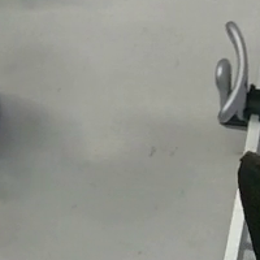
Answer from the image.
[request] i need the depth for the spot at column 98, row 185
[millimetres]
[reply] Approx. 368 mm
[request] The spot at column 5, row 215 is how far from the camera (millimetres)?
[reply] Approx. 401 mm
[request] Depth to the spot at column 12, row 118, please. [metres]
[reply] Approx. 0.423 m
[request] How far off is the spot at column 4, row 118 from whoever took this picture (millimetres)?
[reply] Approx. 427 mm
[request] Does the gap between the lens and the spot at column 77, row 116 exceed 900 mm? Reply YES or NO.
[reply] NO
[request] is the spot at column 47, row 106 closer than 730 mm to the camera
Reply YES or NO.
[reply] YES
